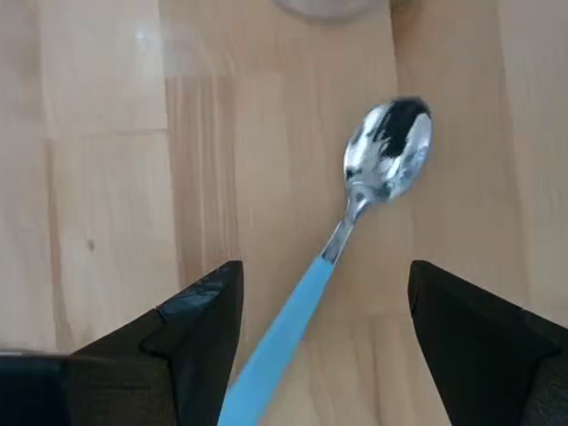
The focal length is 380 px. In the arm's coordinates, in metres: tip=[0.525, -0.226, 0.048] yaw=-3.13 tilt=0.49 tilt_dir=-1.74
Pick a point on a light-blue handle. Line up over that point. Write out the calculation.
Light-blue handle: at (253, 389)
Spot straight below the gripper: (307, 278)
Gap right in the picture: about -0.020 m
Gap up in the picture: about -0.041 m
Picture right, in the arm's axes = (cos(yaw), sin(yaw)) = (cos(-3.13), sin(-3.13)) = (-1.000, -0.012)
Picture up, in the arm's axes = (-sin(yaw), cos(yaw)) = (0.012, -1.000)
Move = gap right * picture right + gap up * picture up = -0.020 * (-1.000, -0.012) + (-0.041) * (0.012, -1.000) = (0.020, 0.041) m
Goal = tip + move = (0.525, -0.226) + (0.020, 0.041) = (0.545, -0.185) m
Length of the move = sqrt(0.020^2 + 0.041^2) = 0.046 m
Already lined up (within 0.02 m)? 0.046 >= 0.02, so no
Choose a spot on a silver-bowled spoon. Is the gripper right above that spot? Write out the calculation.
Silver-bowled spoon: at (389, 141)
Spot straight below the gripper: (307, 278)
Gap right in the picture: about 0.030 m
Gap up in the picture: about 0.051 m
Picture right, in the arm's axes = (cos(yaw), sin(yaw)) = (cos(-3.13), sin(-3.13)) = (-1.000, -0.012)
Picture up, in the arm's axes = (-sin(yaw), cos(yaw)) = (0.012, -1.000)
Move = gap right * picture right + gap up * picture up = 0.030 * (-1.000, -0.012) + 0.051 * (0.012, -1.000) = (-0.029, -0.051) m
Goal = tip + move = (0.525, -0.226) + (-0.029, -0.051) = (0.496, -0.277) m
Length of the move = sqrt((-0.029)^2 + (-0.051)^2) = 0.059 m
Lined up (within 0.02 m)? 0.059 >= 0.02, so no
